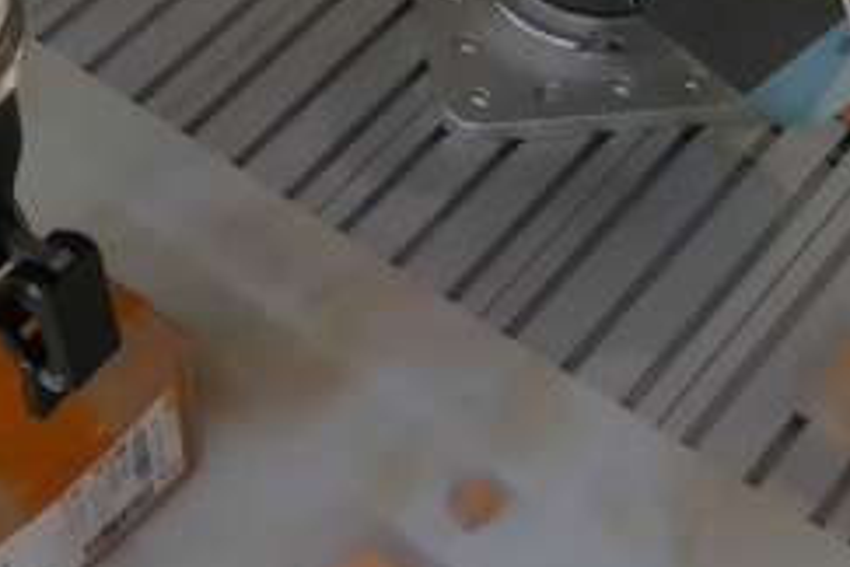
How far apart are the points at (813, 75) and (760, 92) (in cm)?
3.9
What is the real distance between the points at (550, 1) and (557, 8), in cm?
0.6
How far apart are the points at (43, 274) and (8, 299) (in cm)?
4.5
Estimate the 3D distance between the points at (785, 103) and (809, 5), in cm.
6.0
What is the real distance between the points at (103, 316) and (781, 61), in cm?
48.1
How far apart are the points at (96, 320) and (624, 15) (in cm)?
55.2
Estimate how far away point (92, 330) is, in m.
0.59
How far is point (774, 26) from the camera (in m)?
0.86
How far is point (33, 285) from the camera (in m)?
0.54
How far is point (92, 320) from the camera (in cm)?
57.9
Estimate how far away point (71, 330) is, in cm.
56.2
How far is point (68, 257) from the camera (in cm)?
54.3
